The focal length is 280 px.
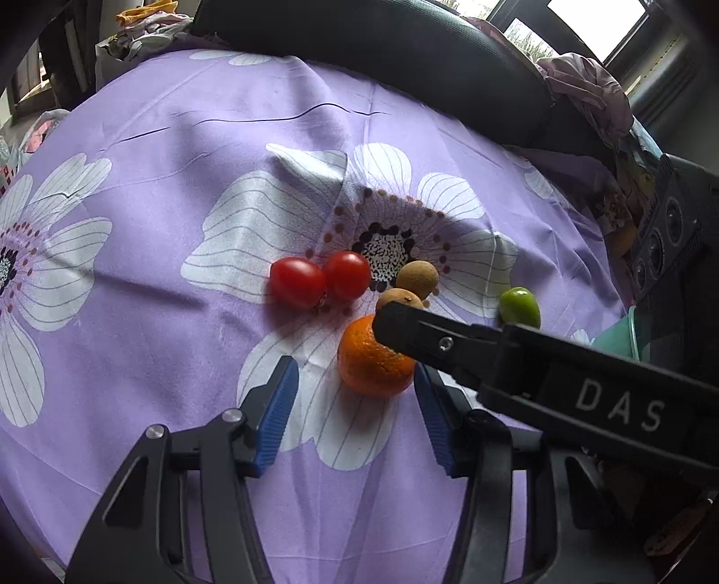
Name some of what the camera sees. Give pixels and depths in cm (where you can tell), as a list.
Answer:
- purple flowered cloth (179, 224): 12.9 cm
- orange (372, 361): 11.7 cm
- dark sofa bolster (382, 49)
- green fruit (520, 307): 18.5 cm

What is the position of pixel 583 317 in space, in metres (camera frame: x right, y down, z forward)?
(0.281, 0.030, 0.265)

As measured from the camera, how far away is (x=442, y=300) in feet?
0.627

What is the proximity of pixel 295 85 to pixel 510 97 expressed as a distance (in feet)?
1.367

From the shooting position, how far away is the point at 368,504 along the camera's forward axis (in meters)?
0.108

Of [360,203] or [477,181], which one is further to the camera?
[477,181]

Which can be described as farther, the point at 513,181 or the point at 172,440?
the point at 513,181

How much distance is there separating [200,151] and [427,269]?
0.600 feet

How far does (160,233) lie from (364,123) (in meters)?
0.232

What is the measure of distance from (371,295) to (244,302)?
7.8 centimetres

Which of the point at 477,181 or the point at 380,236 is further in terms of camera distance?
the point at 477,181

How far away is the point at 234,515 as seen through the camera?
0.134 feet

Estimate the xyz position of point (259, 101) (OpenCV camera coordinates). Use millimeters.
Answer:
(-107, -202, 223)

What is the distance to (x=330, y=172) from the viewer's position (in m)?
0.167

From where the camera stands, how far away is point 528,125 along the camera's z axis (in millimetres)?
418

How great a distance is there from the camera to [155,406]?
0.084m

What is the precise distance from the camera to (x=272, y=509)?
9.2 centimetres

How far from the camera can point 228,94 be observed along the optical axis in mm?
213
